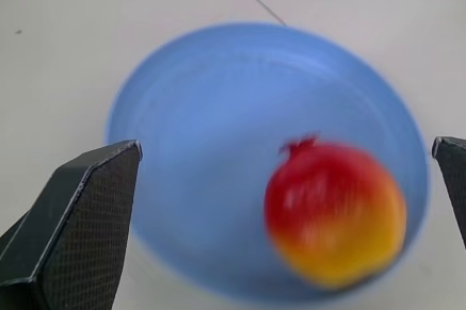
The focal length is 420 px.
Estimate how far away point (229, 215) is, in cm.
23.5
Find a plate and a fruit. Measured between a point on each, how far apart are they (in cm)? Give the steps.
Plate: pixel (210, 119), depth ≈ 27.7 cm
Fruit: pixel (335, 213), depth ≈ 18.5 cm
Gap across the image ≈ 7.3 cm
Depth gap = 27.7 − 18.5 = 9.2 cm
Straight-line distance = √(gap across the image² + depth gap²) = √(7.3² + 9.2²) = 11.7 cm
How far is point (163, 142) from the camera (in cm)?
25.9
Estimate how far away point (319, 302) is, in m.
0.205
